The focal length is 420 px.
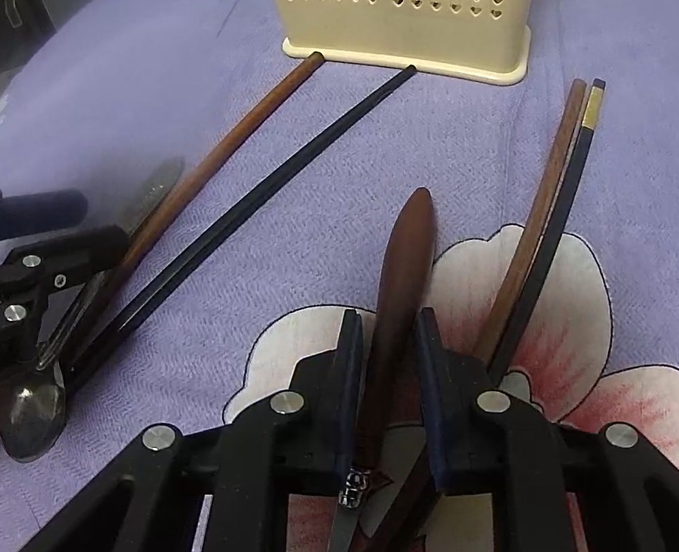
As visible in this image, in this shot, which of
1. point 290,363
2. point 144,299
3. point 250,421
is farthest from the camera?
point 144,299

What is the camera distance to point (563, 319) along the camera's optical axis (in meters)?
0.12

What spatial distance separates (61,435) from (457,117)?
0.702 ft

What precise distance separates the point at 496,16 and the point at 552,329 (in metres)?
0.13

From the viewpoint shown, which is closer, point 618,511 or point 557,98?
point 618,511

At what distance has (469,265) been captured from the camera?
0.450 feet

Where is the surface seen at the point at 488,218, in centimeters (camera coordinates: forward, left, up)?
(14.3, -5.3, 2.0)

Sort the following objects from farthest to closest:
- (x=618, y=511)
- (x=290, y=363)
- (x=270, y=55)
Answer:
(x=270, y=55) > (x=290, y=363) > (x=618, y=511)

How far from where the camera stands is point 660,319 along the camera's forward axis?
4.44 inches

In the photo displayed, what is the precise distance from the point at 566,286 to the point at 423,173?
0.227 feet

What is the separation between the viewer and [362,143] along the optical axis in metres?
0.17

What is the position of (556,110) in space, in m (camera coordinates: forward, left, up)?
(0.160, -0.097, 0.072)

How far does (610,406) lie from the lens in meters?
0.11

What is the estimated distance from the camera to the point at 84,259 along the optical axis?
135 mm

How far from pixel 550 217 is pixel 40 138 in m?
0.31

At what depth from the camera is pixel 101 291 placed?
15.8 cm

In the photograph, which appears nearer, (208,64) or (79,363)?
(79,363)

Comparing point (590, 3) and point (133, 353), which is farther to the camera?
point (590, 3)

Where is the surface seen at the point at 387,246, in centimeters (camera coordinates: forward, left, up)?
(14.2, -1.6, 1.0)

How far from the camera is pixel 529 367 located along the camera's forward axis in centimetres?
11.8

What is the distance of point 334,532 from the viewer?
106mm

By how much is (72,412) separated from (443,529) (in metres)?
0.14

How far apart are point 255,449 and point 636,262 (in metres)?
0.14
